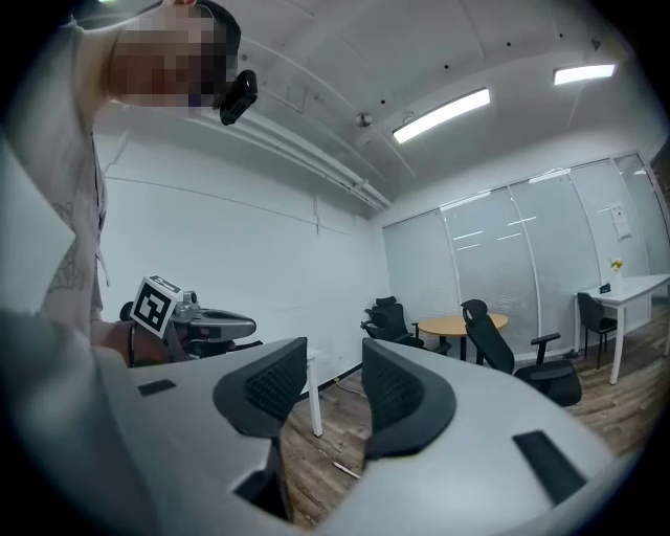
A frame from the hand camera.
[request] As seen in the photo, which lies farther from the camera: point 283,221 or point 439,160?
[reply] point 439,160
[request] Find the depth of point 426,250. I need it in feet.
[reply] 7.2 feet
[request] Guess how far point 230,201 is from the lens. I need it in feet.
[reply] 4.4 feet
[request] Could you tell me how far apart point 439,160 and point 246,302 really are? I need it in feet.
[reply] 10.8 feet
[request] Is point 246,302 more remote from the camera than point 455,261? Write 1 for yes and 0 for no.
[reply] 0
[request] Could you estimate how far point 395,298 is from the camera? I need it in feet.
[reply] 8.0 feet
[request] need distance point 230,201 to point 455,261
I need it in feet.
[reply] 9.3 feet
